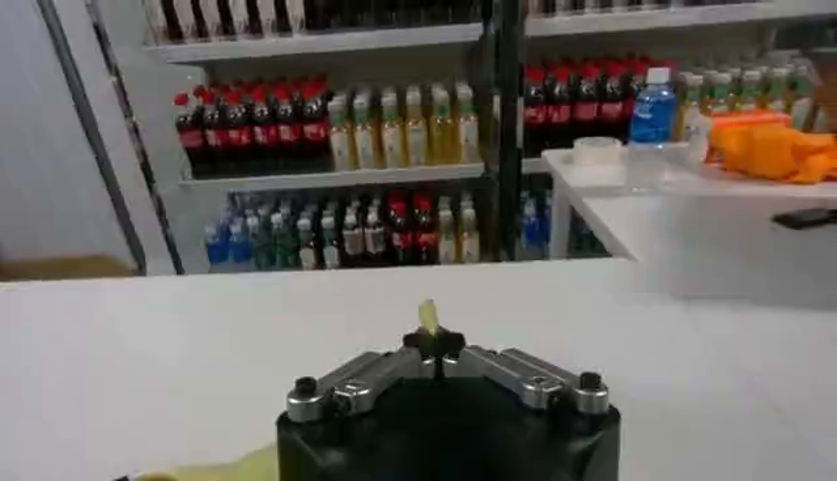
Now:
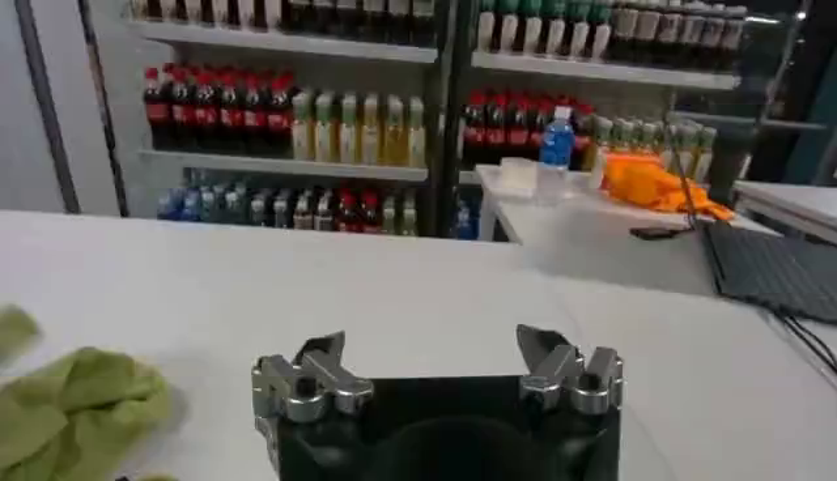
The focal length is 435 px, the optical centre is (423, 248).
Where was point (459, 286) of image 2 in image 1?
[565, 336]
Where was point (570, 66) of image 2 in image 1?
[642, 17]
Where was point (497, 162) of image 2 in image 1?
[570, 145]
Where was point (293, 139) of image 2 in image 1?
[333, 148]
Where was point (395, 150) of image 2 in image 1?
[445, 146]
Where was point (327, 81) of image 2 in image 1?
[363, 79]
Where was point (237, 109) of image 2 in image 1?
[271, 124]
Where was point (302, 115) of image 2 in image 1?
[340, 121]
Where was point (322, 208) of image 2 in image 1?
[372, 219]
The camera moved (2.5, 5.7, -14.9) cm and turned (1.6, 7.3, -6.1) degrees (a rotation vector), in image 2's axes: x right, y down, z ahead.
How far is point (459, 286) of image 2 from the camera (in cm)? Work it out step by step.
In image 1: (565, 336)
Lens distortion: small
With the camera's turn undone = (565, 336) rotated by (-1.6, -7.3, 6.1) degrees = (496, 357)
Parallax in y = 357 - 286 = 71 px
Pixels from centre = 357 - 248 = 109 px
Depth = (focal length * move down - pixels from centre * move ahead) / parallax = (435 * 5.7 - 109 * (-14.9)) / 71 = (2479.5 - (-1624.1)) / 71 = 4103.6 / 71 = 57.8 cm
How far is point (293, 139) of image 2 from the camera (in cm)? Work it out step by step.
In image 1: (333, 148)
Lens distortion: small
With the camera's turn undone = (333, 148) rotated by (-1.6, -7.3, 6.1) degrees = (285, 145)
Parallax in x = 285 - 293 = -8 px, too small to triangulate
Estimated depth: about 135.4 cm
